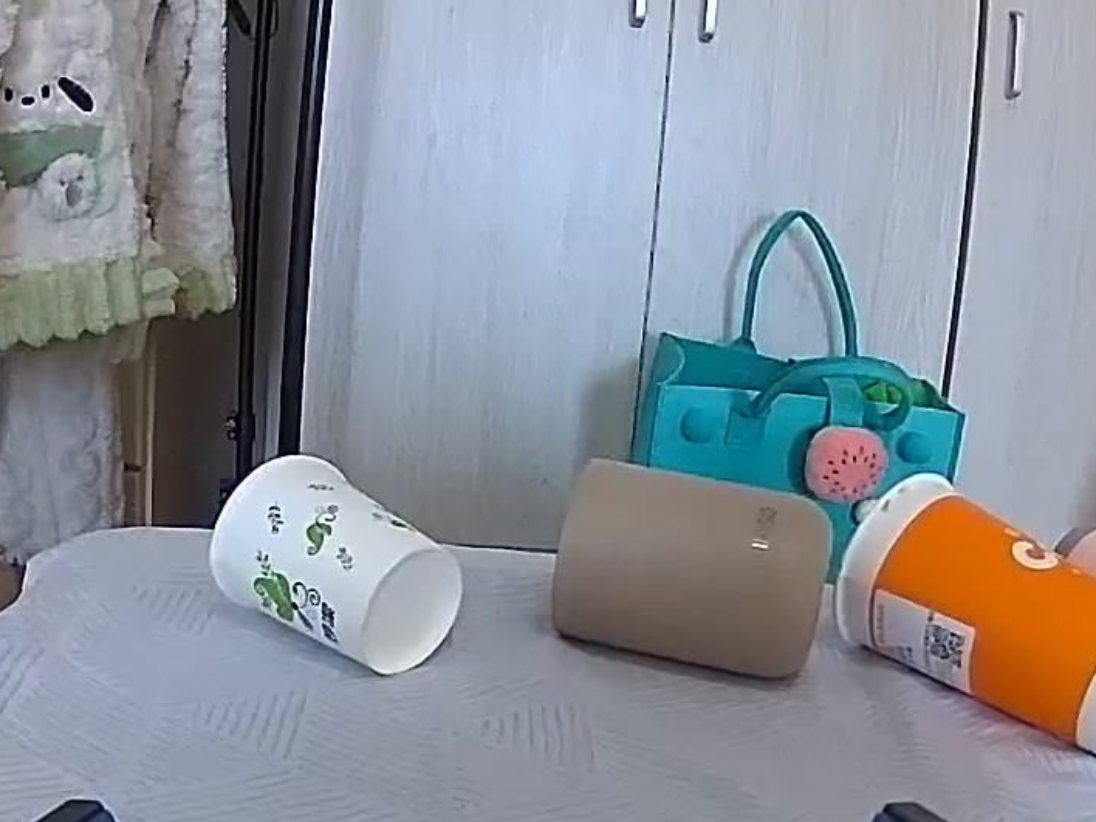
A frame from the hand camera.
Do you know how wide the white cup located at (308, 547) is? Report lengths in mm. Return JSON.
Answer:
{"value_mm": 57}
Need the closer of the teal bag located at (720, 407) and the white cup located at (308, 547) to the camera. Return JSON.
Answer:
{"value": "white cup"}
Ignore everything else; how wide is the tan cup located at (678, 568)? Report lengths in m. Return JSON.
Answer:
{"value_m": 0.073}
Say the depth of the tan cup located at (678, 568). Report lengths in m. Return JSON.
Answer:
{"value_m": 0.446}
